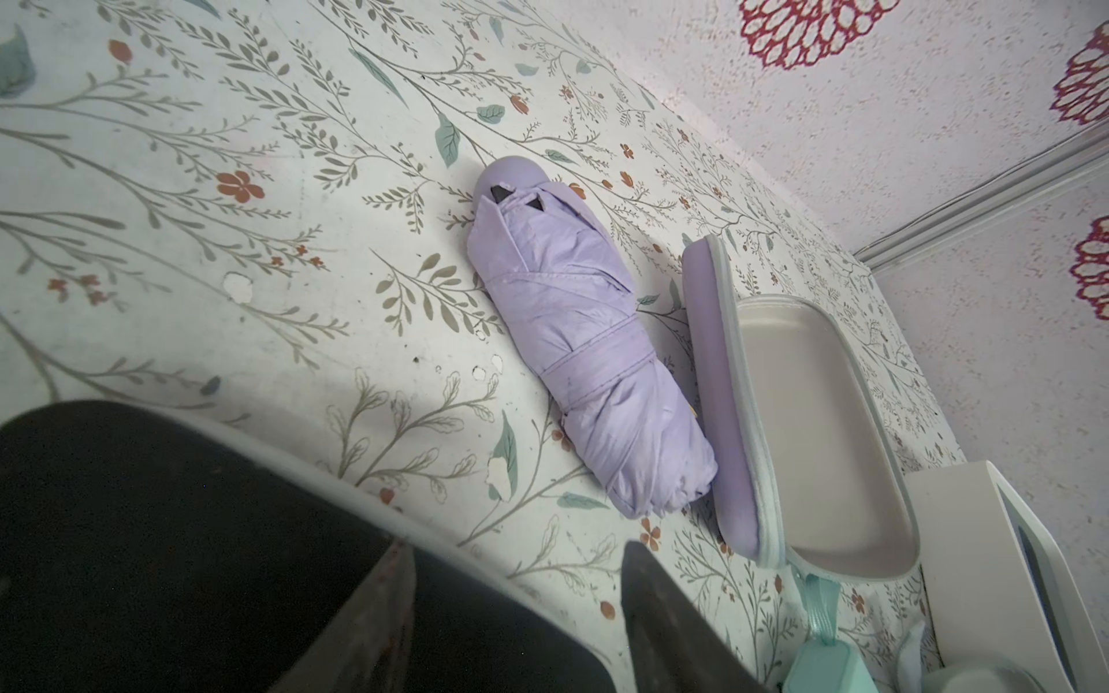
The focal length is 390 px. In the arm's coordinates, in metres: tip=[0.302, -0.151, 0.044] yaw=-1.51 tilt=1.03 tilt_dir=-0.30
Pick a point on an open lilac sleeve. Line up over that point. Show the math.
Open lilac sleeve: pixel (829, 432)
Spot straight below the gripper: (466, 560)
Gap right in the picture ≈ 0.251 m
Gap up in the picture ≈ 0.067 m
Picture right, in the arm's axes = (cos(yaw), sin(yaw)) = (cos(-1.51), sin(-1.51)) = (0.061, -0.998)
Picture up, in the arm's axes = (-sin(yaw), cos(yaw)) = (0.998, 0.061)
Move = gap right * picture right + gap up * picture up = 0.251 * (0.061, -0.998) + 0.067 * (0.998, 0.061) = (0.082, -0.246) m
Goal = tip + move = (0.302, -0.151) + (0.082, -0.246) = (0.384, -0.397) m
Length of the move = sqrt(0.082^2 + (-0.246)^2) = 0.259 m
Already lined up (within 0.02 m)? 0.259 >= 0.02, so no
